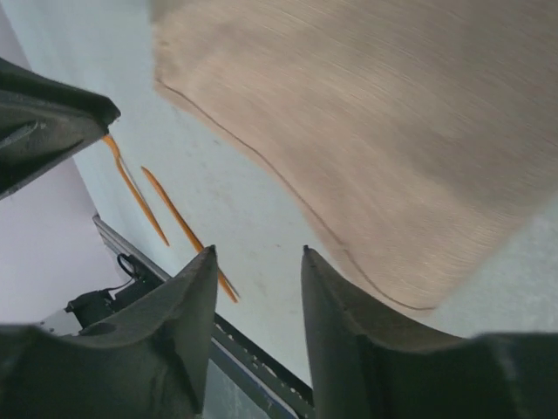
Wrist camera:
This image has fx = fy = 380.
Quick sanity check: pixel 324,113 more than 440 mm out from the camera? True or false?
false
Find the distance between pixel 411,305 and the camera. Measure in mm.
~204 mm
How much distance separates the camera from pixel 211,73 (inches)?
~9.3 in
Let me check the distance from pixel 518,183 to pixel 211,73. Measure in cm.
~18.1 cm
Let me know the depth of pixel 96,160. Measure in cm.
~57.4 cm
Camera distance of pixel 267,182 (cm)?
~25.3 cm
